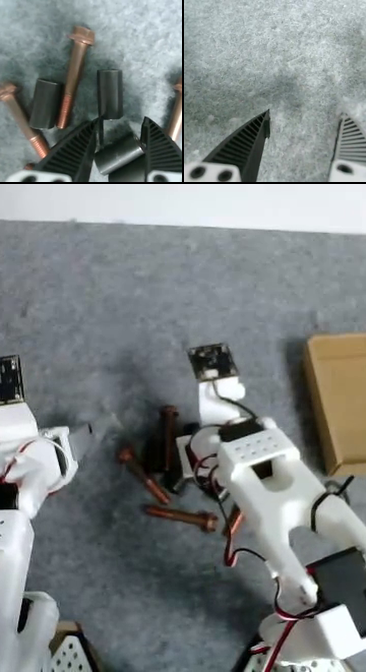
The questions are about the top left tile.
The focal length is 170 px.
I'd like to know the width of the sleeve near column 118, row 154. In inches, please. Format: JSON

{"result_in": 0.6}

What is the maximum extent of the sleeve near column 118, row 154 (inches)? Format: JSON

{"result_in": 1.3}

